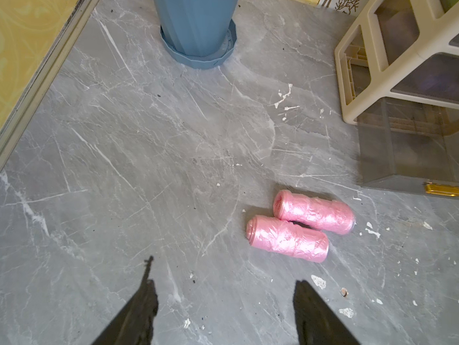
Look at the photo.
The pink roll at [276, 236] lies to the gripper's right.
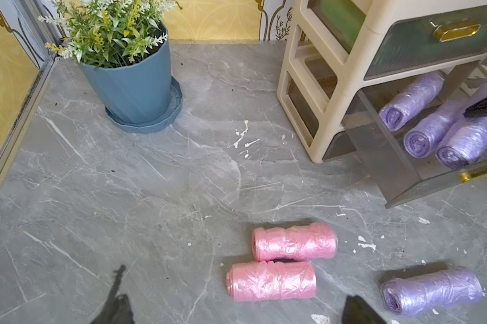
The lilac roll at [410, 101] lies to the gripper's right.
